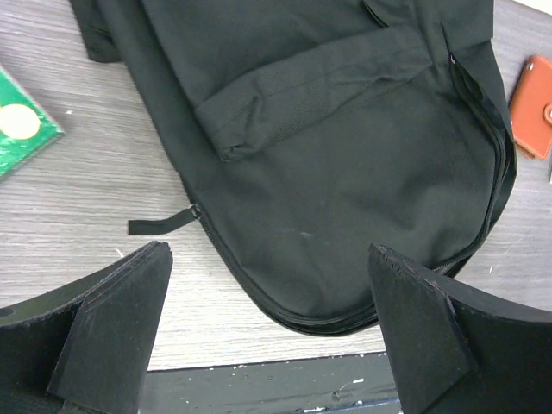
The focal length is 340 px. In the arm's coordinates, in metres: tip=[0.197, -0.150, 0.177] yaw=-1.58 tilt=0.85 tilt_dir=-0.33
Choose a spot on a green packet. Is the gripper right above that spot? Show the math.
Green packet: pixel (21, 129)
Where the gripper would land: (223, 224)
Error right in the image ~ -0.132 m
Error up in the image ~ 0.067 m
Image right, in the arm's axes = (cos(yaw), sin(yaw)) = (cos(-1.58), sin(-1.58)) = (-0.009, -1.000)
Image up, in the arm's axes = (-sin(yaw), cos(yaw)) = (1.000, -0.009)
Move = error right * image right + error up * image up = -0.132 * (-0.009, -1.000) + 0.067 * (1.000, -0.009) = (0.068, 0.131) m
Target = tip + move = (0.197, -0.150) + (0.068, 0.131) = (0.265, -0.019) m
Length of the move = sqrt(0.068**2 + 0.131**2) = 0.148 m
Lined up (within 0.02 m)? 0.148 >= 0.02, so no
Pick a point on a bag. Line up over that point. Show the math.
Bag: pixel (345, 155)
Where the gripper would land: (223, 224)
Error right in the image ~ 0.120 m
Error up in the image ~ 0.054 m
Image right, in the arm's axes = (cos(yaw), sin(yaw)) = (cos(-1.58), sin(-1.58)) = (-0.009, -1.000)
Image up, in the arm's axes = (-sin(yaw), cos(yaw)) = (1.000, -0.009)
Move = error right * image right + error up * image up = 0.120 * (-0.009, -1.000) + 0.054 * (1.000, -0.009) = (0.053, -0.120) m
Target = tip + move = (0.197, -0.150) + (0.053, -0.120) = (0.250, -0.270) m
Length of the move = sqrt(0.053**2 + (-0.120)**2) = 0.131 m
Lined up before the move (within 0.02 m)? 0.131 >= 0.02, so no
